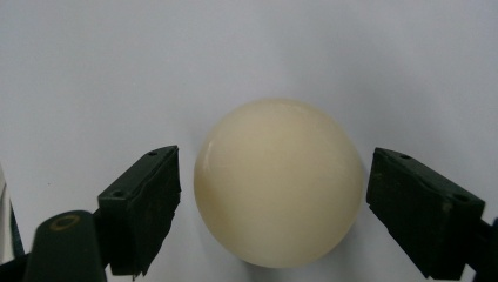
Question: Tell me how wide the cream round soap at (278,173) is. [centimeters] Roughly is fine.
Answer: 7

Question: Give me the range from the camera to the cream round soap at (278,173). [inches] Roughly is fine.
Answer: 4

